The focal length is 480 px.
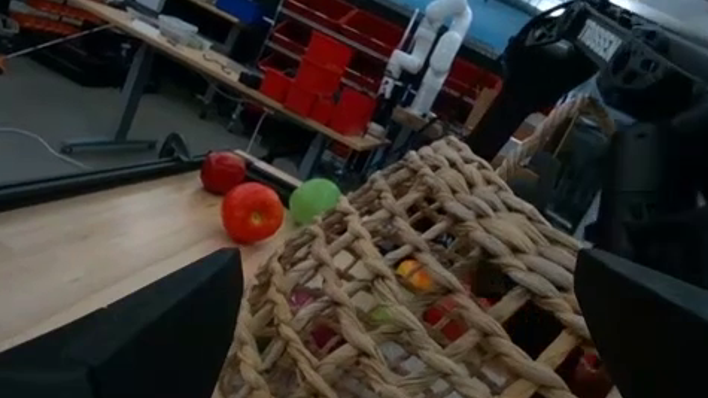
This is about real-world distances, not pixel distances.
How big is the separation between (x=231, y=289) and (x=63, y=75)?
460.3cm

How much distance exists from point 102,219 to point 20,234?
0.300 feet

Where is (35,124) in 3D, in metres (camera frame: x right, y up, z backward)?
(-1.872, 0.438, -2.883)

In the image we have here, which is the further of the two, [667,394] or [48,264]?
[48,264]

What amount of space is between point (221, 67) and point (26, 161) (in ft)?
3.49

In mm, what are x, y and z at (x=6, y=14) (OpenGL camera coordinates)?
(-2624, 1399, -3696)

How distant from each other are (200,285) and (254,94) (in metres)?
2.38

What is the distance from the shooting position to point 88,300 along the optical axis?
39.0 cm

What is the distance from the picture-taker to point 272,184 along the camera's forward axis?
851 millimetres

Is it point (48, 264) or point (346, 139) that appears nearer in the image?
point (48, 264)

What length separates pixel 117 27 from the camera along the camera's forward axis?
2.50 metres

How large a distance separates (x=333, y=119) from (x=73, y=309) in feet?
6.63

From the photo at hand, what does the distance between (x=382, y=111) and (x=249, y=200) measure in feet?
6.59

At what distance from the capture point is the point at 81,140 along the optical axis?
288.2 cm

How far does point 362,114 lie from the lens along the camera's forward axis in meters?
2.35

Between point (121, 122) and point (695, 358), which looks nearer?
point (695, 358)

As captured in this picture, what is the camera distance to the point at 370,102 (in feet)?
7.69

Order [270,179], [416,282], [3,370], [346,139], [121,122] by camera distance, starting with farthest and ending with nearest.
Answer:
[121,122] → [346,139] → [270,179] → [416,282] → [3,370]

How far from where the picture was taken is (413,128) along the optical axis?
2.46m

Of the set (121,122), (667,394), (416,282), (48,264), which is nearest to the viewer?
(667,394)

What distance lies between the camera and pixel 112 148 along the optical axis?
3002mm

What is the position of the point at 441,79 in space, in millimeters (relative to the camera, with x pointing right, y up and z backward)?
(453, 611, -2448)

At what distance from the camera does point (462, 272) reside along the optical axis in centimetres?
19.6
